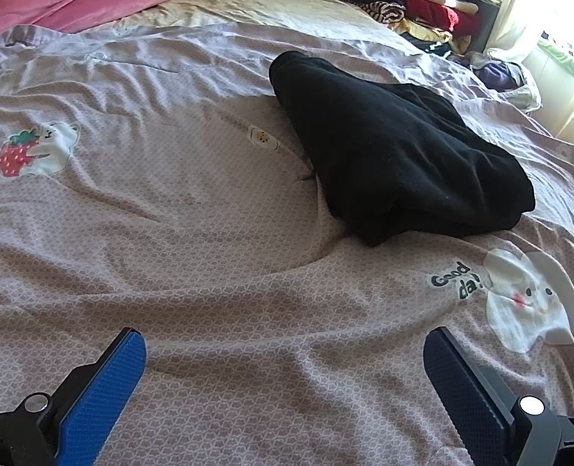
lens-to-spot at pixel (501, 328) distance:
7.9 inches.
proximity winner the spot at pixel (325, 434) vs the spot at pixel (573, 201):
The spot at pixel (325, 434).
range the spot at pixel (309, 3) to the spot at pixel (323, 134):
47.5 inches.
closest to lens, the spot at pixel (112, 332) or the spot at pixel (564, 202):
The spot at pixel (112, 332).
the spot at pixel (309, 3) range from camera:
44.7 inches.
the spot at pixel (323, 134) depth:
10.2 inches.
